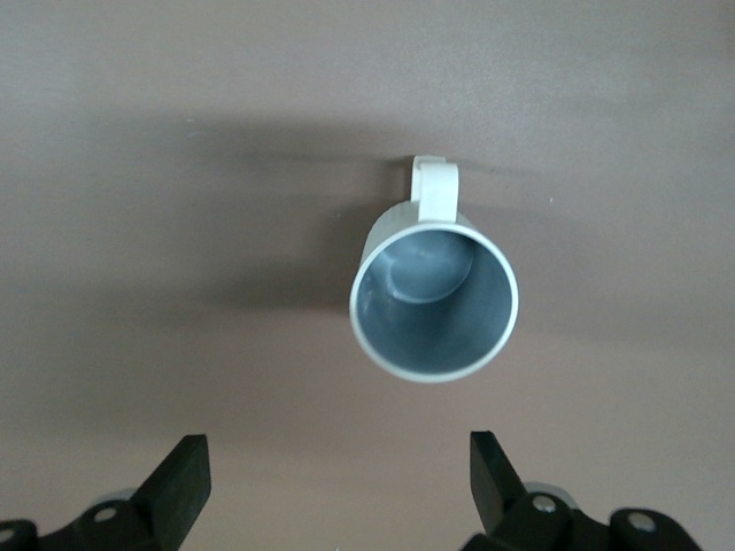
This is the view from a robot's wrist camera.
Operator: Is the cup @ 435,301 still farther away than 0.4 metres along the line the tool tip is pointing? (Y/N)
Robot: N.
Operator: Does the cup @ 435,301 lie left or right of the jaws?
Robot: Right.
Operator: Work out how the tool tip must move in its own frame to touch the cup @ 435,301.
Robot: Right by 0.059 metres / up by 0.024 metres / forward by 0.158 metres.
